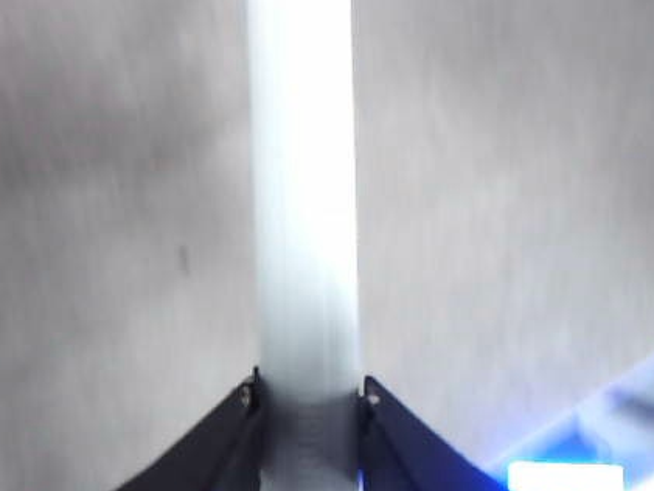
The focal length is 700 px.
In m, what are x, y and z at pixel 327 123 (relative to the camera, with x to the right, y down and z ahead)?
(0.000, -0.020, 0.113)

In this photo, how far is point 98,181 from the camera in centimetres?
30.9

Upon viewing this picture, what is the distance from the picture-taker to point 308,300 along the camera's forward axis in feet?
0.379

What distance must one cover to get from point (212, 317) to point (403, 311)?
0.088 meters

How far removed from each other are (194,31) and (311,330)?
253 mm

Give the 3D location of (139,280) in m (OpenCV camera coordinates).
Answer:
(-0.081, 0.015, 0.304)

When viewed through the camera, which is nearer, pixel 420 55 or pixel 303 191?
pixel 303 191

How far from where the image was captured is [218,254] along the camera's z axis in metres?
0.313

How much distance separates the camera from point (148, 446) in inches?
11.46

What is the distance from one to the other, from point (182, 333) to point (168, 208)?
2.20 inches

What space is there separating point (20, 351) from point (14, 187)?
0.231 feet

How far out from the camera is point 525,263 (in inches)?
13.53

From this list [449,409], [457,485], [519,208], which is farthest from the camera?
[519,208]

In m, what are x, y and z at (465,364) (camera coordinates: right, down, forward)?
(0.064, 0.055, 0.327)

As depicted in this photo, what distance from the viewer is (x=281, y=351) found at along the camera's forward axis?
0.118m

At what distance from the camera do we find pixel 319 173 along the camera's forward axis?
0.114 metres

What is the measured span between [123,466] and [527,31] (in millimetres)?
288

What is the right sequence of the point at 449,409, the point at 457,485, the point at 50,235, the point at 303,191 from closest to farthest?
the point at 457,485, the point at 303,191, the point at 50,235, the point at 449,409

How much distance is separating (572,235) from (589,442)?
99mm

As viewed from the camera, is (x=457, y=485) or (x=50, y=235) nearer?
(x=457, y=485)

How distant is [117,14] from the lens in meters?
0.328

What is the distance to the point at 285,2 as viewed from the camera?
0.110 meters

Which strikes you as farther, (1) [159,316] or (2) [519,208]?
(2) [519,208]
